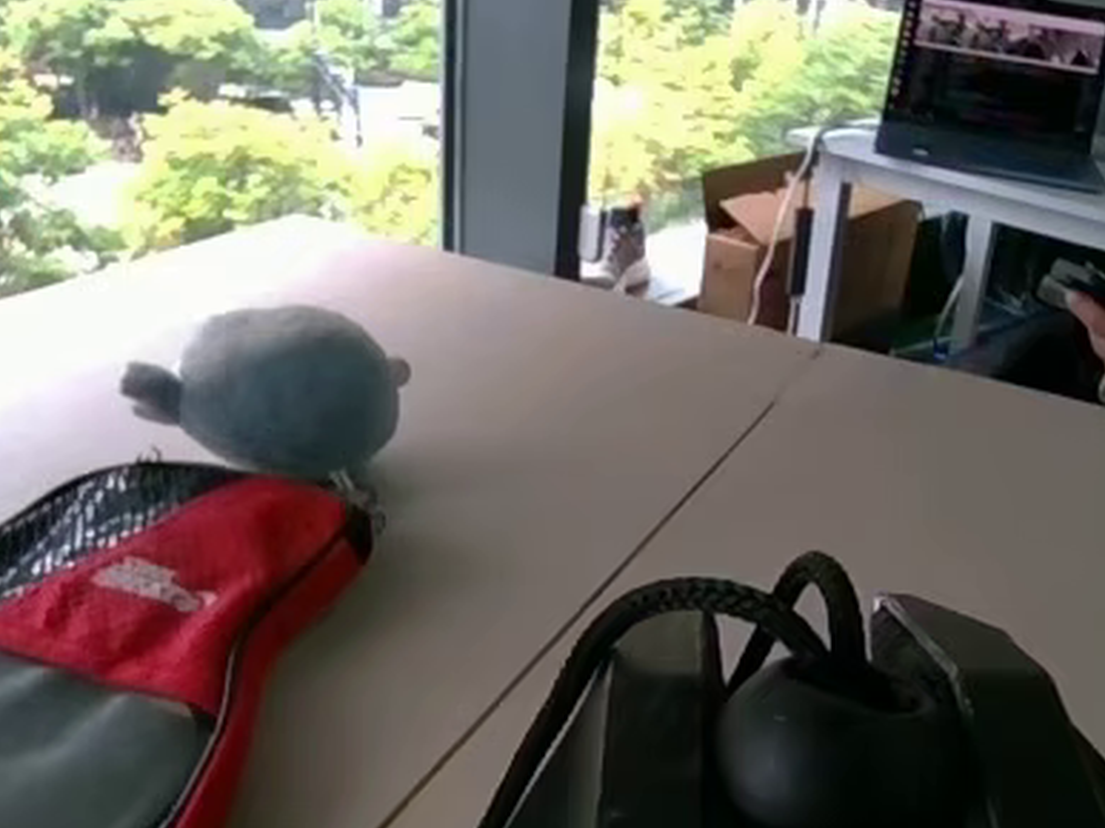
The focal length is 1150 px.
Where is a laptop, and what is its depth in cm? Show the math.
Location: (983, 52)
Edge pixels: (895, 64), (1101, 100)
Size in the image = √((1101 − 895)² + (100 − 64)²) = 209 px
Physical size ≈ 23.9 cm
Distance from the camera = focal length × physical size ÷ size in the image = 1150 × 23.9 ÷ 209 = 131.5 cm
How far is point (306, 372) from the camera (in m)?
0.408
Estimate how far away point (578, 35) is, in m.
1.146
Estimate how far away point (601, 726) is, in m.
0.078
